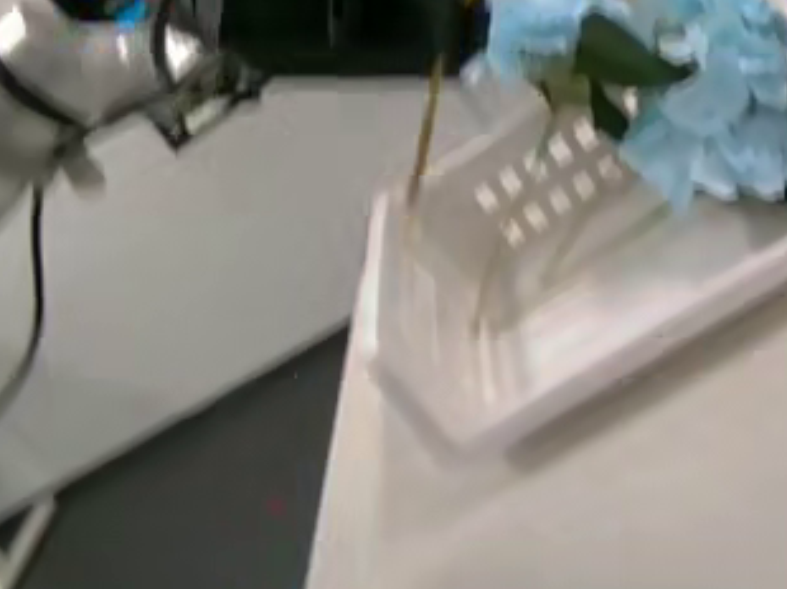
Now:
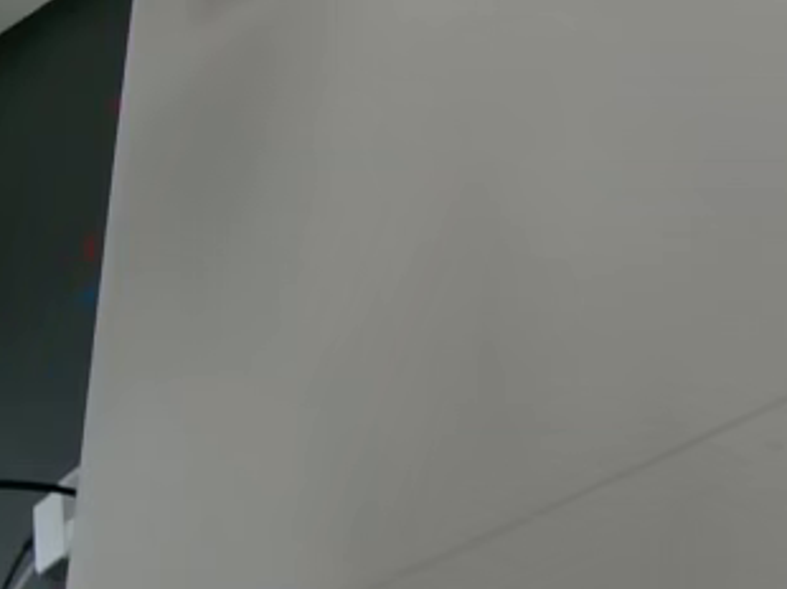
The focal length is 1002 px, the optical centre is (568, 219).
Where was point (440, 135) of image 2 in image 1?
out of view
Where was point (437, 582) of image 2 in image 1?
out of view
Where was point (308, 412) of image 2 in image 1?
out of view
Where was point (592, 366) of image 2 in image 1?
out of view
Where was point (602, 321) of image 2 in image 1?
out of view
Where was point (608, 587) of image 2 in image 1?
out of view
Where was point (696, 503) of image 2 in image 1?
out of view
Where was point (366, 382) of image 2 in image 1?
out of view
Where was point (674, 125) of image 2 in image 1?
out of view
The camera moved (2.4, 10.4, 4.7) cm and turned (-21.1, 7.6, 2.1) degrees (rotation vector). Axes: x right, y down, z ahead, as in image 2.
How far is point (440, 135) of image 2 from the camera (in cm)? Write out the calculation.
Same point in image 1: out of view, so can't triangulate
Estimated depth ≈ 46.4 cm
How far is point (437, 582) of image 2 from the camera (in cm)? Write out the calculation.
Same point in image 1: out of view, so can't triangulate
Estimated depth ≈ 34.1 cm
